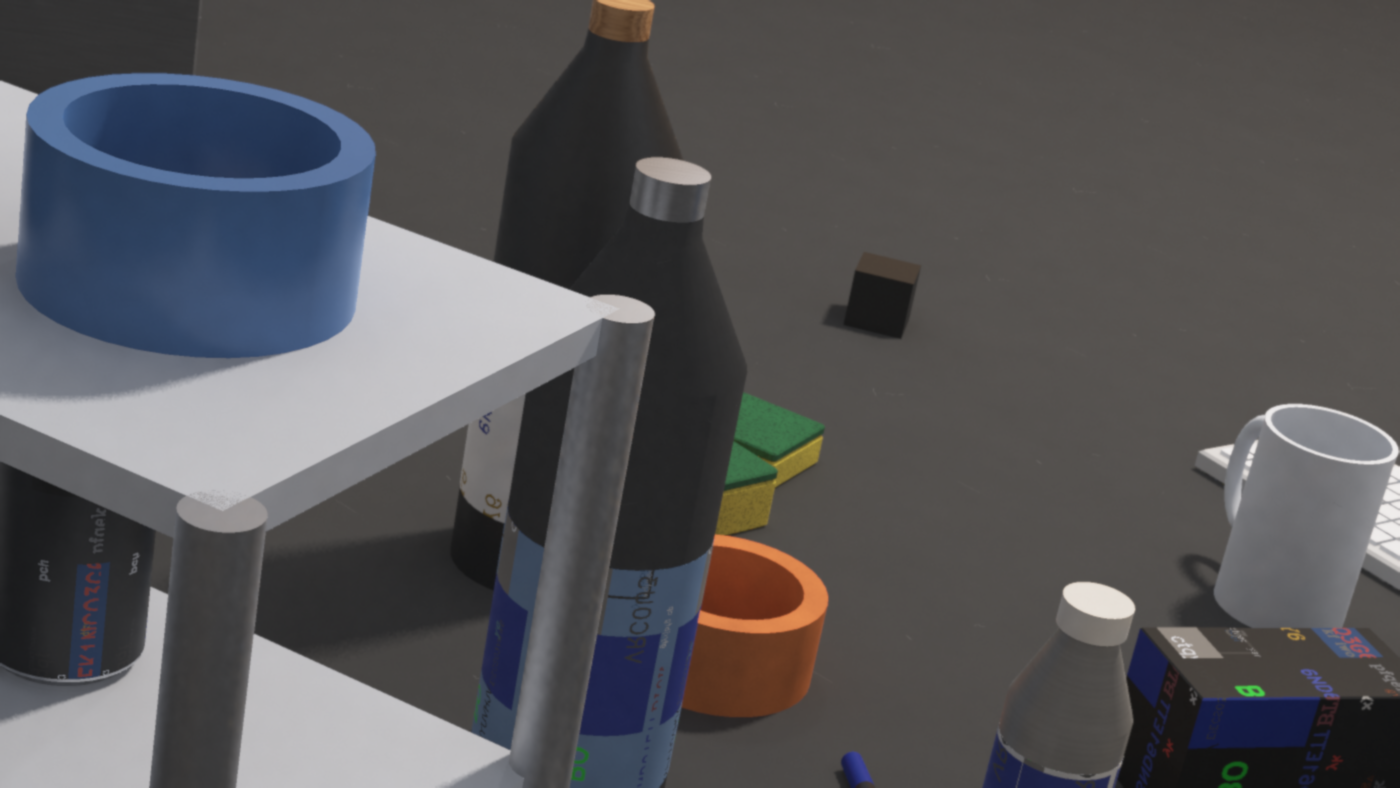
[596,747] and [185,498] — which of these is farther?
[596,747]

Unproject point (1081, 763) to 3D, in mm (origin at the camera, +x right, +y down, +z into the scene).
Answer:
(157, 153, 1002)

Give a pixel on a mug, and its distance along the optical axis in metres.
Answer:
(1301, 516), 1.348 metres

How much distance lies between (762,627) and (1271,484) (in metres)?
0.344

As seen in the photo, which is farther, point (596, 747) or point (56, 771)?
point (596, 747)

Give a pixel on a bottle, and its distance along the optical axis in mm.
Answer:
(652,500), 969 mm

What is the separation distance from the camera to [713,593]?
1.264 m

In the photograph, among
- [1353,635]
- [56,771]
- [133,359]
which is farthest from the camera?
[1353,635]

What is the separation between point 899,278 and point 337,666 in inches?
25.12

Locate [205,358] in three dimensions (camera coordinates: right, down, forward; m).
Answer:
(-0.133, -0.010, 0.651)

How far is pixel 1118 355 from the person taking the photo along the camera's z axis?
5.716 feet

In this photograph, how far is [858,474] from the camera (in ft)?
4.850

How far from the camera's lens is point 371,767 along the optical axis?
30.76 inches

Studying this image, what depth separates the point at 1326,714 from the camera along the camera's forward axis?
115.6cm

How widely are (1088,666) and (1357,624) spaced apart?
0.469m

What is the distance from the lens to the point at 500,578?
1.016 m

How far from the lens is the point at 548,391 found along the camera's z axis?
967 millimetres

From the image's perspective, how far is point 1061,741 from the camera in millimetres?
998

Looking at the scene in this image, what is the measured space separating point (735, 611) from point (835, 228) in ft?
2.207
